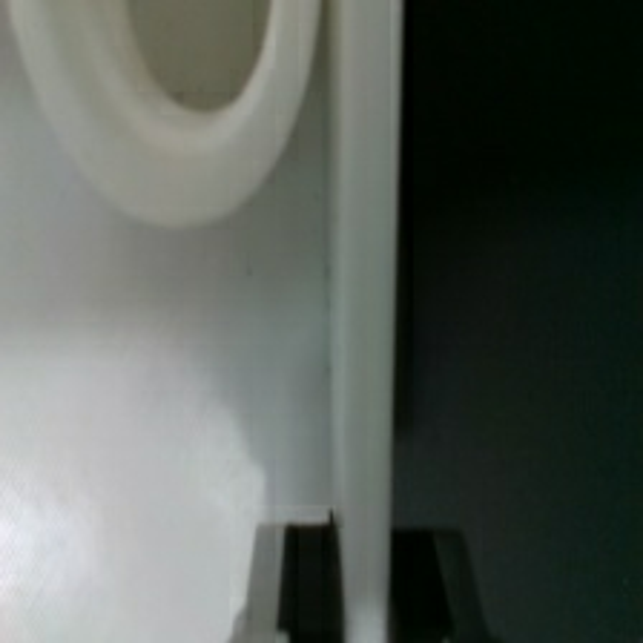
- From the camera, how far is the surface at (446, 328)?
a: 11.6 centimetres
b: 5.4 centimetres
- a
- Camera-to-surface at (543, 202) range?
a: 11.2 centimetres
b: 24.4 centimetres
c: 53.0 centimetres
d: 5.1 centimetres
- a
- Now find how far the surface at (495, 268) is from the surface at (529, 526).
a: 6.8 centimetres
b: 4.7 centimetres
- b
- Compute the depth of the surface at (495, 268) in camera coordinates.
a: 21.0 centimetres
b: 11.4 centimetres
- b
- how far is the surface at (486, 429) from the surface at (543, 202) in real life
a: 3.6 centimetres
b: 2.3 centimetres
- a
